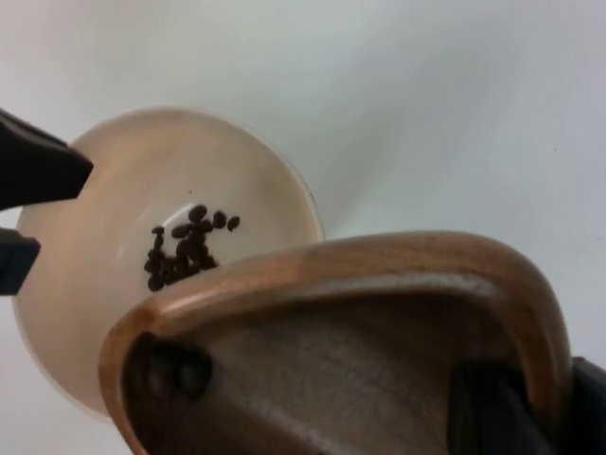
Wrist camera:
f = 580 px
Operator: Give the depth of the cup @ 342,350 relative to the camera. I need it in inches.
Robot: Around 5.2 inches.
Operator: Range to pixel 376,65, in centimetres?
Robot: Looks like 41.4 centimetres.
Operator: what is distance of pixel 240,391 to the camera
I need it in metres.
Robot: Close to 0.138 metres.
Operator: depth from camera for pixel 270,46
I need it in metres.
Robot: The depth is 0.419 metres.
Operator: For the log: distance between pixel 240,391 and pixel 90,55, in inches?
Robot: I'd say 14.4 inches.
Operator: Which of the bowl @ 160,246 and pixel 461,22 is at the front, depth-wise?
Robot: The bowl @ 160,246 is nearer the lens.
